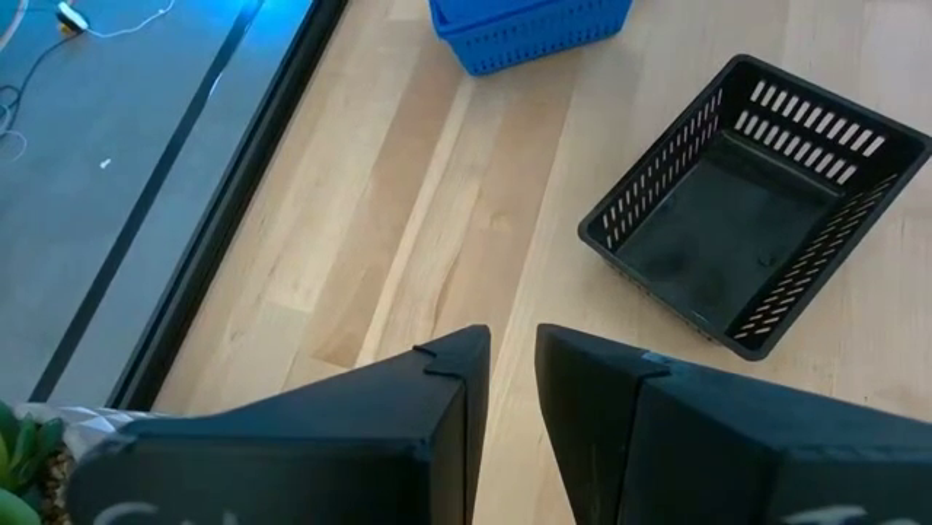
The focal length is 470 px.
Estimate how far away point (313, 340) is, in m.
0.332
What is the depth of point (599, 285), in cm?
30.2
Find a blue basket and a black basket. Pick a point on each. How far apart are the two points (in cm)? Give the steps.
Blue basket: pixel (500, 35), depth ≈ 34.5 cm
Black basket: pixel (749, 201), depth ≈ 30.0 cm
Gap in the image plane ≈ 20.3 cm
Depth gap = 34.5 - 30.0 = 4.5 cm
Distance = √(gap in the image plane² + depth gap²) = √(20.3² + 4.5²) = 20.8 cm
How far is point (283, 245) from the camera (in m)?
0.373
